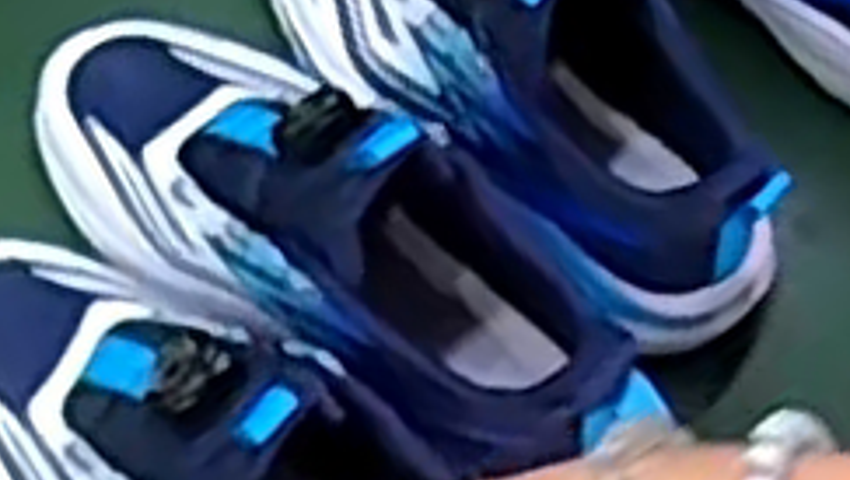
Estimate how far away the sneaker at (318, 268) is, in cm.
71.0
